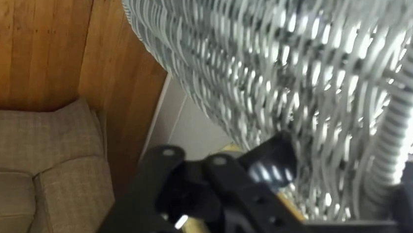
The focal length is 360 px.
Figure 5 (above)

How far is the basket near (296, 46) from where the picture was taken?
11.9cm
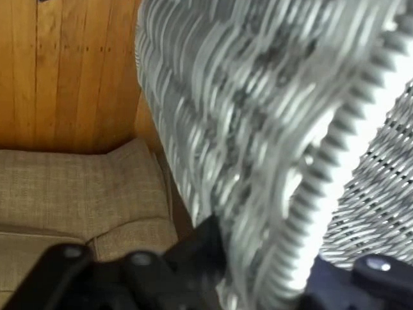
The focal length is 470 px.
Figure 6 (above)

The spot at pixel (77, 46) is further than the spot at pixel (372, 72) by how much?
94.3cm
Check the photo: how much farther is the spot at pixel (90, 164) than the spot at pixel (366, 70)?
103.6cm
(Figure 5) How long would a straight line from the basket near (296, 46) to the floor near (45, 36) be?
118.9cm
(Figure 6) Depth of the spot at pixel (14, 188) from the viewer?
102.7cm
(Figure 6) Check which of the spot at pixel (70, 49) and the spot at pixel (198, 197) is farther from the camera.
the spot at pixel (70, 49)
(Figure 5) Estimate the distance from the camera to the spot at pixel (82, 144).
117.6cm
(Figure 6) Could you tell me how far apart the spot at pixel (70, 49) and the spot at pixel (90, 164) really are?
27.9cm
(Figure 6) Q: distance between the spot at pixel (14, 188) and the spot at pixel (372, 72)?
103.8cm
